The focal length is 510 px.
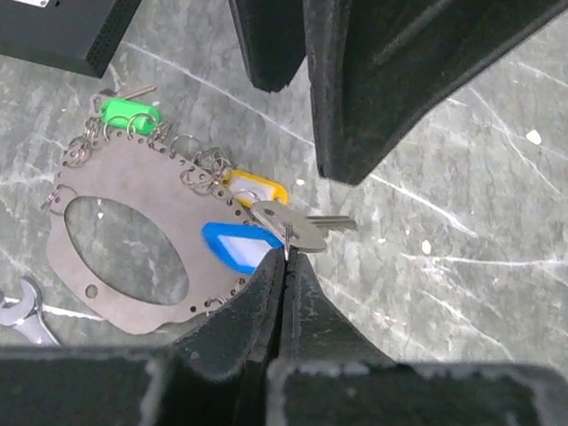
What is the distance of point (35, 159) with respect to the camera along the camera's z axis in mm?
389

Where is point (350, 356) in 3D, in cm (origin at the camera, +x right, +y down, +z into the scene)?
(1.0, 2.1, 7.4)

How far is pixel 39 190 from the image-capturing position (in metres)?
0.380

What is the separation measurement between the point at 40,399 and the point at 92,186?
35.9 centimetres

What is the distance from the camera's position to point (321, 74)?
10.5cm

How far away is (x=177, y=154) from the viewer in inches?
14.32

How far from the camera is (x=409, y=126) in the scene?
125mm

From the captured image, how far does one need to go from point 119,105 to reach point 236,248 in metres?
0.262

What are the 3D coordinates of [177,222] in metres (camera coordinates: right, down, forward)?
(-0.072, 0.006, 0.349)

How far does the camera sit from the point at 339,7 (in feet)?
0.298

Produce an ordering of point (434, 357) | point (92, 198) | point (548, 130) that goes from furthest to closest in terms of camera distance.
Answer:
point (92, 198)
point (548, 130)
point (434, 357)

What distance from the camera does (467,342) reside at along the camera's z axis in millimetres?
298

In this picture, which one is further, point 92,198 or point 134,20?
point 134,20

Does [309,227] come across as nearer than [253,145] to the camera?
Yes

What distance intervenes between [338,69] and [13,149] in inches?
14.41

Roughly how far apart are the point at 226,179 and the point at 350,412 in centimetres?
32.6

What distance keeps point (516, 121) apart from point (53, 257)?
0.334 m

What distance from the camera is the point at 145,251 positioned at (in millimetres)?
351

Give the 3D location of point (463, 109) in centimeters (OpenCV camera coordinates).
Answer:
(12.6, -7.2, 34.4)

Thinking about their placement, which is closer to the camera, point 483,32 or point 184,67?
point 483,32

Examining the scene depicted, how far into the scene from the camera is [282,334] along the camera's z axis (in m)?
0.088

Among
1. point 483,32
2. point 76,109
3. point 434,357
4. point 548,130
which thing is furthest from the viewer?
point 76,109

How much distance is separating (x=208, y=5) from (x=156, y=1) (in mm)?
45
